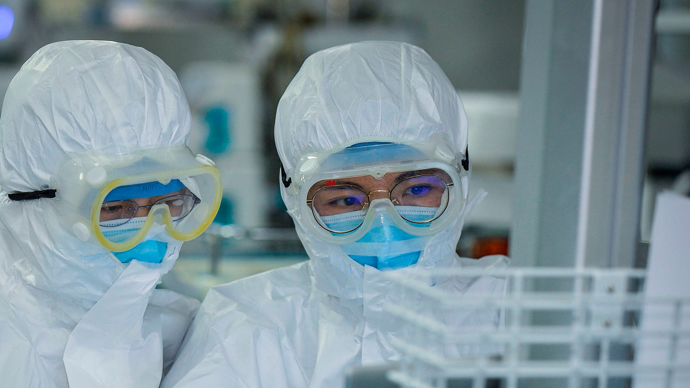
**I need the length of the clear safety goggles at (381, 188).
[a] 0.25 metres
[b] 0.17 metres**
[b] 0.17 metres

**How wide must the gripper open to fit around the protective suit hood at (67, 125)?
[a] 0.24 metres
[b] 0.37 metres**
[a] 0.24 metres

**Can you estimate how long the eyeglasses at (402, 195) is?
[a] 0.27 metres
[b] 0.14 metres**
[b] 0.14 metres

